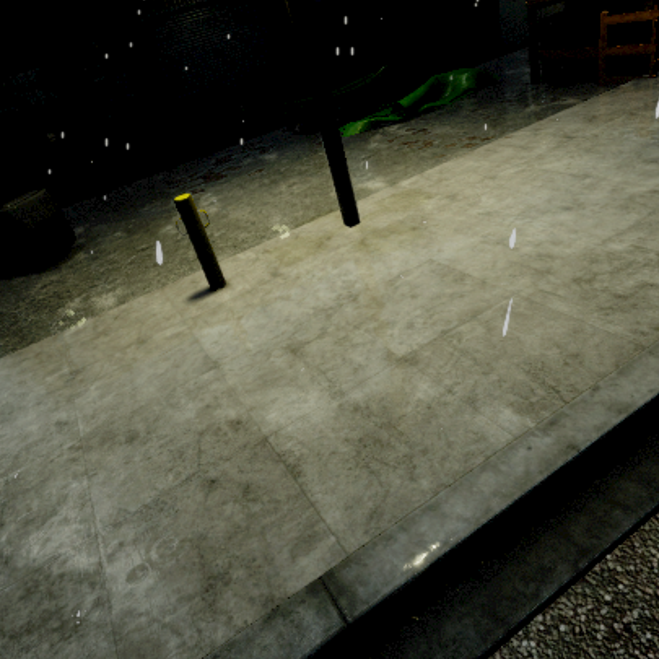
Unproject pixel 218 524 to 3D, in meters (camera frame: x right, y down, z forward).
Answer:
(-0.72, 1.26, 3.42)

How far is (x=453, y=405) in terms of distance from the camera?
378 cm

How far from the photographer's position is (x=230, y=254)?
307 inches

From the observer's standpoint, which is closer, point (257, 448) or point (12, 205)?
point (257, 448)

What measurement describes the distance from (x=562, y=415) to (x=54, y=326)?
6517 millimetres

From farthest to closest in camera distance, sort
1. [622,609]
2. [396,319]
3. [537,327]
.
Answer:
1. [396,319]
2. [537,327]
3. [622,609]

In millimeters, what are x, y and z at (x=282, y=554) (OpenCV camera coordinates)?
(-277, 1323, 3119)

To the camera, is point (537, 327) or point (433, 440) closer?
point (433, 440)

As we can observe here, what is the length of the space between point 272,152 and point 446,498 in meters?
11.4

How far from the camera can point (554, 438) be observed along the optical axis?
10.8 feet

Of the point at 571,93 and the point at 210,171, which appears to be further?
the point at 210,171

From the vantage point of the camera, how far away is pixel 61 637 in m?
3.04

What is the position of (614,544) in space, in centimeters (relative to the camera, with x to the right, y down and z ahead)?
(157, 118, 289)

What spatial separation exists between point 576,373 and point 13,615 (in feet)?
13.1

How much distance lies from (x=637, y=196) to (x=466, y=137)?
4.70 meters

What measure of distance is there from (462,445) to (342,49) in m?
20.1

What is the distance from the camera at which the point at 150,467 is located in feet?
13.3

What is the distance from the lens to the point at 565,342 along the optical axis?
159 inches

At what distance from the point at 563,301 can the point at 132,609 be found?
12.9ft

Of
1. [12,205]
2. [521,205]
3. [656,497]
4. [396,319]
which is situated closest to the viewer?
[656,497]

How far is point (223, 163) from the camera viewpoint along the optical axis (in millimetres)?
13238

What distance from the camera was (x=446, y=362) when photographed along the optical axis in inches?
166

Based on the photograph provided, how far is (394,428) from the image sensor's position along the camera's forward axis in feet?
12.3
